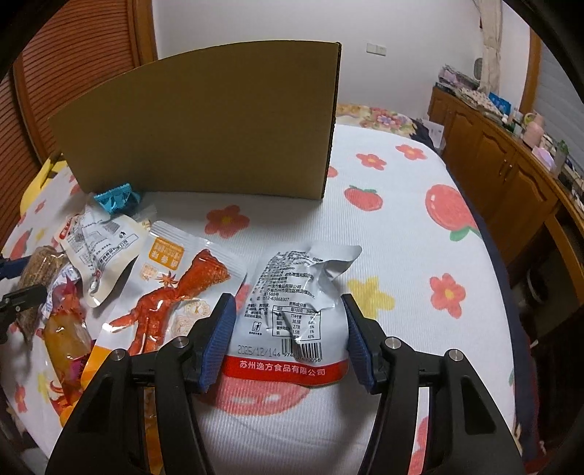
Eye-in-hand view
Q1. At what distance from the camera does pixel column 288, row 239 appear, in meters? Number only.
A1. 0.154

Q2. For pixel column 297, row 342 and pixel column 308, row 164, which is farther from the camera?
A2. pixel column 308, row 164

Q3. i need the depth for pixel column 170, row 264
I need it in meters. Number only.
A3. 0.123

